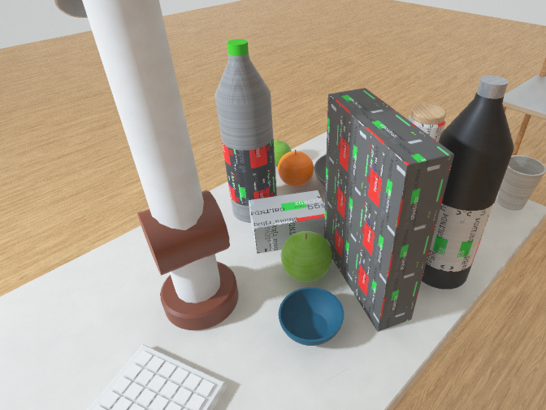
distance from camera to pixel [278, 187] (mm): 829
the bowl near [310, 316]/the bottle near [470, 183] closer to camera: bottle
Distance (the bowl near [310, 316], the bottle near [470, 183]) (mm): 281
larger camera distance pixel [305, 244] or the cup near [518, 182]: cup near [518, 182]
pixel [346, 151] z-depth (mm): 503
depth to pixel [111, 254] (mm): 701
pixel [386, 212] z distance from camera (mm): 438
